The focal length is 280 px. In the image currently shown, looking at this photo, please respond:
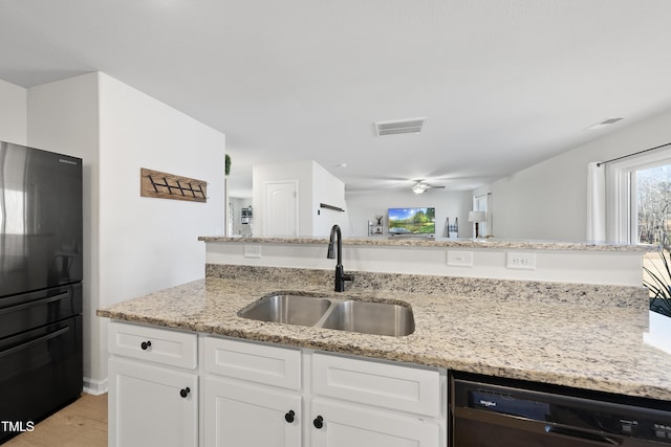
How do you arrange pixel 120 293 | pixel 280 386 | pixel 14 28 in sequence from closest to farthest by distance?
1. pixel 280 386
2. pixel 14 28
3. pixel 120 293

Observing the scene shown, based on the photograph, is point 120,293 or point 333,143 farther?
point 333,143

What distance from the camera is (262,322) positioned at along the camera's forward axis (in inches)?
40.3

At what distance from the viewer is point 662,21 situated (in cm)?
147

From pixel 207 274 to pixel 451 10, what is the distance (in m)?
2.07

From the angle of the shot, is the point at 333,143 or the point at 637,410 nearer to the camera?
the point at 637,410

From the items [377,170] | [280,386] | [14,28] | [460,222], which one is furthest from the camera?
[460,222]

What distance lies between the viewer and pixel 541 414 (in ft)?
2.29

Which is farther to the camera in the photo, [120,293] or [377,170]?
[377,170]

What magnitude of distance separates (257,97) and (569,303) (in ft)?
8.33

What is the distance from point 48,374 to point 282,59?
2511mm

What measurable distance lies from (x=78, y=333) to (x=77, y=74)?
187cm

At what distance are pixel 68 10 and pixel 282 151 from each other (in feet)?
8.85

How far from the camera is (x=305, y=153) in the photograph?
13.8 ft

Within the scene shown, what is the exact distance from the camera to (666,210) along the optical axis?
2.70 m

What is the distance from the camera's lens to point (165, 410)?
1.08 m

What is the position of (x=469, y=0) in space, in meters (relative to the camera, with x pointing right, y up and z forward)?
(0.66, 1.10, 1.36)

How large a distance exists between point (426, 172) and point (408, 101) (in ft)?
11.2

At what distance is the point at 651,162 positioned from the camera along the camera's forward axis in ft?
9.39

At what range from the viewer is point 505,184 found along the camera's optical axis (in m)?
6.21

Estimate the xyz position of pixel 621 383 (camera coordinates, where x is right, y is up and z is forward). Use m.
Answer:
(0.66, -0.37, 0.63)

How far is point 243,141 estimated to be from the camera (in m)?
3.61

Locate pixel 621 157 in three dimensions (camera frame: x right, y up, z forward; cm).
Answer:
(320, 74, 309)
